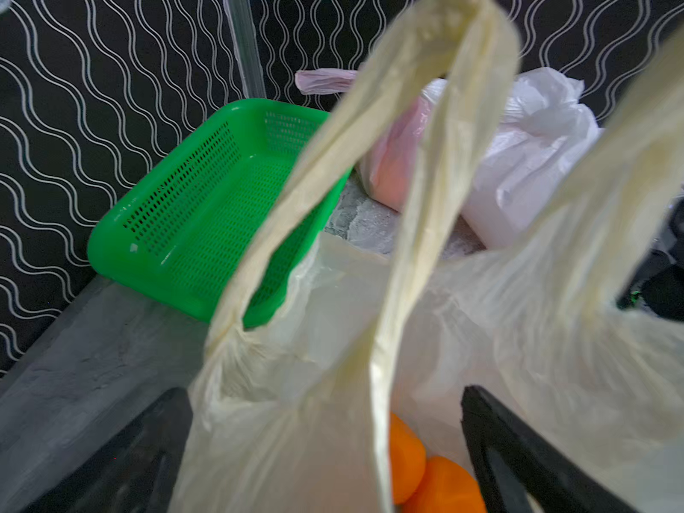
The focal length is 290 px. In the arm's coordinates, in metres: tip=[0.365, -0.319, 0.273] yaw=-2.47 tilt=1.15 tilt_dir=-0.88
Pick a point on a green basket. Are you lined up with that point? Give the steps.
Green basket: at (171, 239)
Spot straight below the gripper: (338, 464)
Offset right in the picture ≈ -0.252 m
Offset up in the picture ≈ 0.262 m
Picture right, in the arm's axes = (cos(yaw), sin(yaw)) = (cos(-2.47), sin(-2.47)) = (-0.783, -0.622)
Picture up, in the arm's axes = (-sin(yaw), cos(yaw)) = (0.622, -0.783)
Move = offset right · picture right + offset up · picture up = -0.252 · (-0.783, -0.622) + 0.262 · (0.622, -0.783) = (0.360, -0.048) m
New position = tip + move = (0.365, -0.319) + (0.360, -0.048) = (0.725, -0.367) m
Distance to move = √(0.360² + (-0.048)²) = 0.363 m
Lined up (within 0.02 m)? 0.363 ≥ 0.02, so no
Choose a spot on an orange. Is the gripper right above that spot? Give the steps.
Orange: at (447, 492)
Spot straight below the gripper: (338, 464)
Offset right in the picture ≈ 0.088 m
Offset up in the picture ≈ -0.021 m
Picture right, in the arm's axes = (cos(yaw), sin(yaw)) = (cos(-2.47), sin(-2.47)) = (-0.783, -0.622)
Picture up, in the arm's axes = (-sin(yaw), cos(yaw)) = (0.622, -0.783)
Move = offset right · picture right + offset up · picture up = 0.088 · (-0.783, -0.622) + (-0.021) · (0.622, -0.783) = (-0.082, -0.038) m
New position = tip + move = (0.365, -0.319) + (-0.082, -0.038) = (0.283, -0.357) m
Distance to move = √((-0.082)² + (-0.038)²) = 0.090 m
Lined up (within 0.02 m)? 0.090 ≥ 0.02, so no
